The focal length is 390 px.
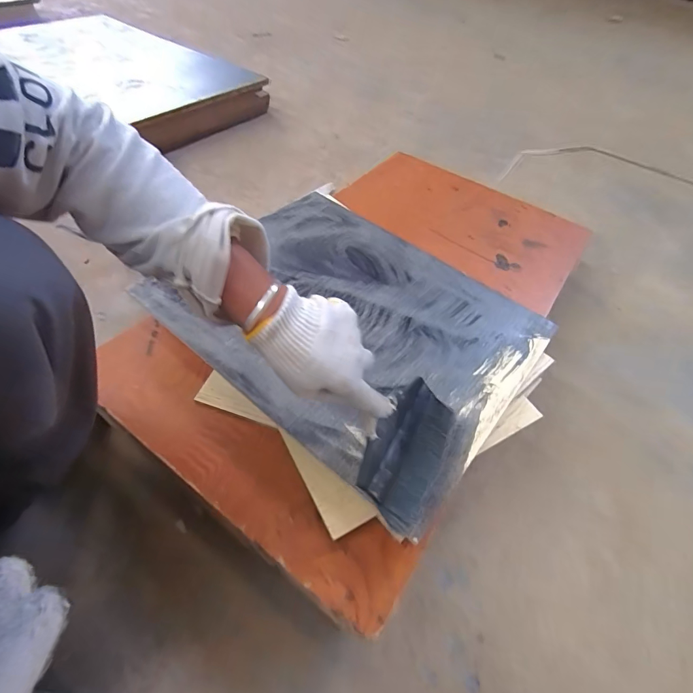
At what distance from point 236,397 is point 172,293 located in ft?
0.677

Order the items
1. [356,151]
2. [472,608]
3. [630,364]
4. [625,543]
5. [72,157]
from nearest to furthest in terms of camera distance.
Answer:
[72,157]
[472,608]
[625,543]
[630,364]
[356,151]

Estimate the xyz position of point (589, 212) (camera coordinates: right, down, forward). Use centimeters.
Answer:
(75.7, -41.7, 120.9)

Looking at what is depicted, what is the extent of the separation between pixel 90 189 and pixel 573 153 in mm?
1619

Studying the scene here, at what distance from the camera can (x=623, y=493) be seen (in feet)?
2.100

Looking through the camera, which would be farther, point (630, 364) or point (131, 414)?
point (630, 364)

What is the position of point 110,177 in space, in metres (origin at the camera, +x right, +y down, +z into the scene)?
(-0.192, -0.137, 0.315)

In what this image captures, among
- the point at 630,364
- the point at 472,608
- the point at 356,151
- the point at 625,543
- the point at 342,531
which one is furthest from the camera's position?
the point at 356,151

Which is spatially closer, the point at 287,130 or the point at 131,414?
the point at 131,414

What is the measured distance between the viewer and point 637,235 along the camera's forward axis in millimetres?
1151

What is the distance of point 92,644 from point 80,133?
21.83 inches

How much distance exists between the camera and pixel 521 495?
63.9 cm

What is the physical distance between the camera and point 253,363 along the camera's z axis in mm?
549

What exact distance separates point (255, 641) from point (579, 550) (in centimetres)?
48.0

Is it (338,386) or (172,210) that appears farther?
(338,386)

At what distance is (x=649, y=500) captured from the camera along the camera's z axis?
0.631m

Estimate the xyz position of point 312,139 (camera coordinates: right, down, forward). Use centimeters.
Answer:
(-11.3, -69.6, 130.4)

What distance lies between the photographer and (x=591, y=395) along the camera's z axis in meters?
0.765

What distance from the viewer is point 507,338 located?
62.8 centimetres

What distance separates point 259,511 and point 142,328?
353mm

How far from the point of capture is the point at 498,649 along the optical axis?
0.506 meters

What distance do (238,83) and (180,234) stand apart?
120.8 centimetres

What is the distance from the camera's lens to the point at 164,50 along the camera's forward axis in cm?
132.2
